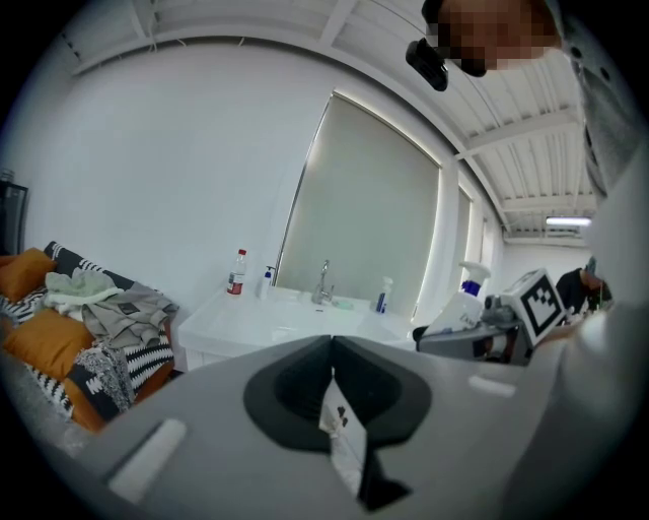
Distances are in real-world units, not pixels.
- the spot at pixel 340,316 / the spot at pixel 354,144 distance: 1314 mm.
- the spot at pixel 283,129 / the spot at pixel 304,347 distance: 1107 mm.
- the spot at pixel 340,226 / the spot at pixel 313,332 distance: 810 mm.
